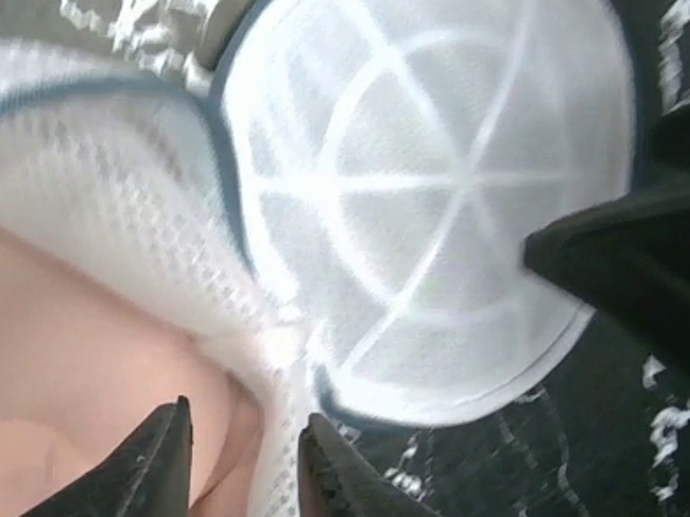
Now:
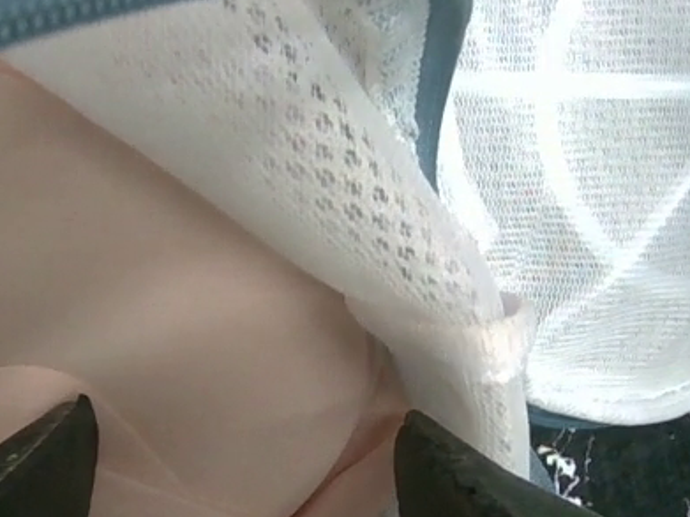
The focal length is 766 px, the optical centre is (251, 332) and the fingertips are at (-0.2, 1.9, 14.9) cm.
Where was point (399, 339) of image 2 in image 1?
[230, 359]
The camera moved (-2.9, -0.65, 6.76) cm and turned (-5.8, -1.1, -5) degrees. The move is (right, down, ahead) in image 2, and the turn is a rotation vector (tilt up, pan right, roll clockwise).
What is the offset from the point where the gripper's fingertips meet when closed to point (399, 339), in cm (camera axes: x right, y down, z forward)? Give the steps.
In image 1: (230, 359)
Lens distortion: small
Corrected for the turn = (230, 359) rotated by (5.8, 1.1, 5) degrees = (246, 280)
Disparity in x = 246 - 399 = -153 px
Pixels from centre = 246 - 251 = -5 px
Depth = (focal length * move right - pixels from centre * move ahead) / disparity = (766 * (-2.9) - (-5) * 6.76) / (-153) = (-2221.4 - (-33.8)) / (-153) = -2187.6 / (-153) = 14.3 cm
Right of the camera = (x - centre x) * depth / focal length = (399 - 251) * 14.3 / 766 = 2.8 cm
Down from the camera = (y - centre y) * depth / focal length = (339 - 332) * 14.3 / 766 = 0.1 cm
Offset = (right, down, depth) - fingertips = (2.8, 0.1, 14.3) - (-0.2, 1.9, 14.9) = (3.0, -1.8, -0.6) cm
Would closing now pinch that exact spot? maybe
